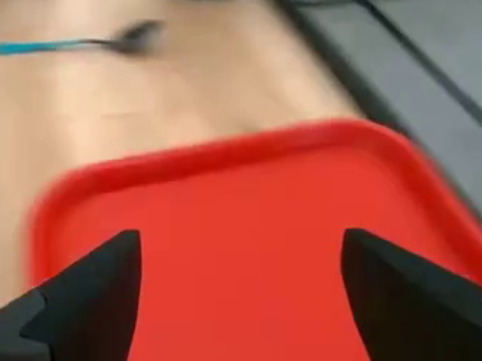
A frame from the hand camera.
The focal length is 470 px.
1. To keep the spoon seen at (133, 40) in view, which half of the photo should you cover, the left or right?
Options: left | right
right
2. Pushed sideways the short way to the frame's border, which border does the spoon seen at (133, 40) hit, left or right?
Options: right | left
left
